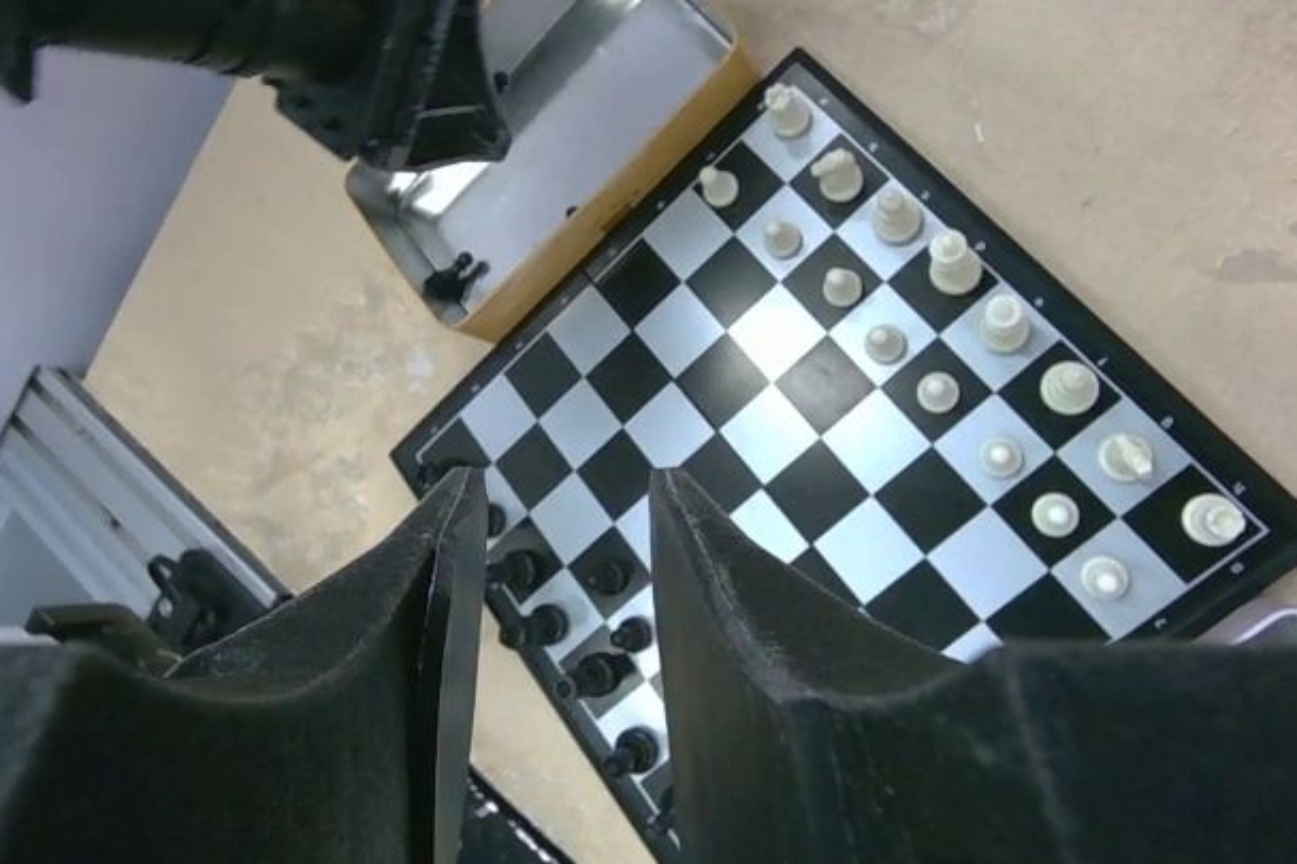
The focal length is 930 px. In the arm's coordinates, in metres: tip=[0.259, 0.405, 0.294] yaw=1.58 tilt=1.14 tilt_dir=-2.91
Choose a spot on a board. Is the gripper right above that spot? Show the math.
Board: at (687, 363)
Going straight down, the gripper lands at: (853, 533)
Error right in the image ≈ -0.068 m
Error up in the image ≈ 0.078 m
Image right, in the arm's axes = (cos(yaw), sin(yaw)) = (cos(1.58), sin(1.58)) = (-0.009, 1.000)
Image up, in the arm's axes = (-sin(yaw), cos(yaw)) = (-1.000, -0.009)
Move = error right × image right + error up × image up = -0.068 × (-0.009, 1.000) + 0.078 × (-1.000, -0.009) = (-0.077, -0.069) m
Target = tip + move = (0.259, 0.405) + (-0.077, -0.069) = (0.182, 0.336) m
Length of the move = √((-0.077)² + (-0.069)²) = 0.103 m
Lined up (within 0.02 m)? 0.103 ≥ 0.02, so no
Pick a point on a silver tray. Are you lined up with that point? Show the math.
Silver tray: at (606, 43)
Going straight down, the gripper lands at: (853, 533)
Error right in the image ≈ -0.108 m
Error up in the image ≈ 0.250 m
Image right, in the arm's axes = (cos(yaw), sin(yaw)) = (cos(1.58), sin(1.58)) = (-0.009, 1.000)
Image up, in the arm's axes = (-sin(yaw), cos(yaw)) = (-1.000, -0.009)
Move = error right × image right + error up × image up = -0.108 × (-0.009, 1.000) + 0.250 × (-1.000, -0.009) = (-0.249, -0.110) m
Target = tip + move = (0.259, 0.405) + (-0.249, -0.110) = (0.010, 0.295) m
Length of the move = √((-0.249)² + (-0.110)²) = 0.272 m
Lined up (within 0.02 m)? 0.272 ≥ 0.02, so no
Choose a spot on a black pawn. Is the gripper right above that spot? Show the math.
Black pawn: at (636, 743)
Going straight down, the gripper lands at: (853, 533)
Error right in the image ≈ -0.097 m
Error up in the image ≈ -0.088 m
Image right, in the arm's axes = (cos(yaw), sin(yaw)) = (cos(1.58), sin(1.58)) = (-0.009, 1.000)
Image up, in the arm's axes = (-sin(yaw), cos(yaw)) = (-1.000, -0.009)
Move = error right × image right + error up × image up = -0.097 × (-0.009, 1.000) + (-0.088) × (-1.000, -0.009) = (0.089, -0.096) m
Target = tip + move = (0.259, 0.405) + (0.089, -0.096) = (0.348, 0.309) m
Length of the move = √(0.089² + (-0.096)²) = 0.131 m
Lined up (within 0.02 m)? 0.131 ≥ 0.02, so no
